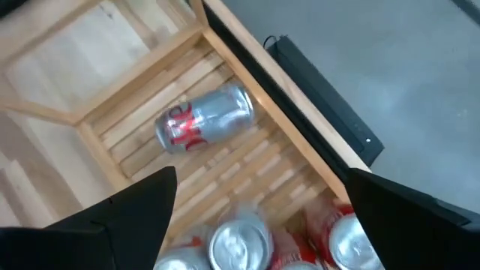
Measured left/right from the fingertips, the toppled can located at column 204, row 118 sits 62 mm to the left.
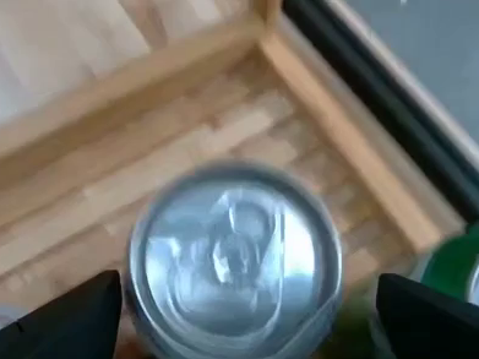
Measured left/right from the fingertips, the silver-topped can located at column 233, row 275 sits 8 mm to the left.
